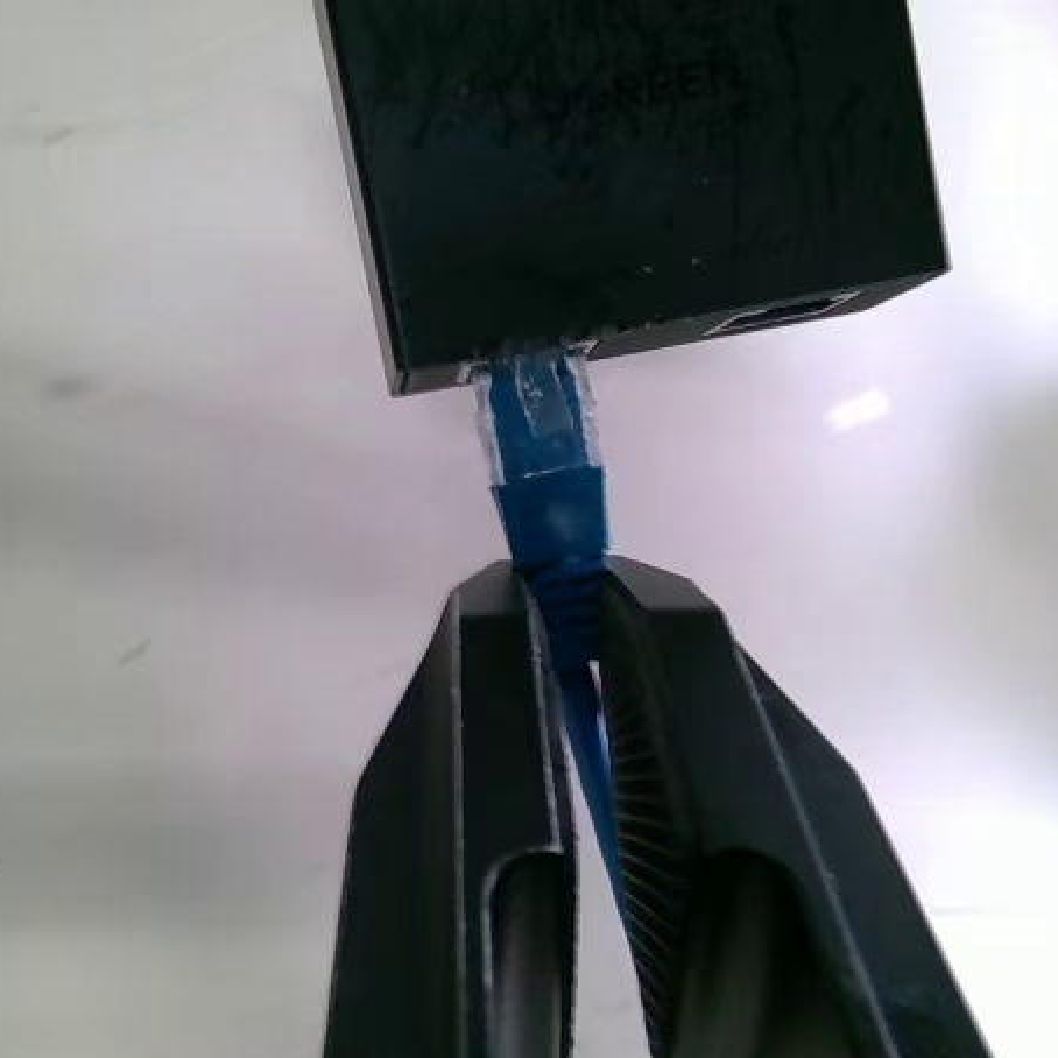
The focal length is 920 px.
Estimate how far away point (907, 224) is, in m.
0.086
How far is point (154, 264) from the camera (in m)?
0.117
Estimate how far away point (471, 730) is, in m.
0.069
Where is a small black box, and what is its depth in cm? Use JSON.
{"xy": [628, 175], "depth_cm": 8.4}
